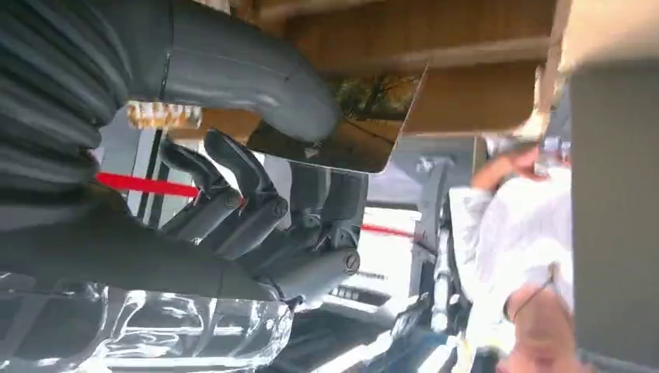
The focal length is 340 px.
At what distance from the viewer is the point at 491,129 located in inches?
5.50

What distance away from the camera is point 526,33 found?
11.5 cm

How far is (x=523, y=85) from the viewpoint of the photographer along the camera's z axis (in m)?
0.138

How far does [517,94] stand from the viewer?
0.138 metres

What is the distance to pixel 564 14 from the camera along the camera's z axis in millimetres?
103

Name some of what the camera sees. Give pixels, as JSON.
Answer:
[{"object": "card", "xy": [365, 125]}]
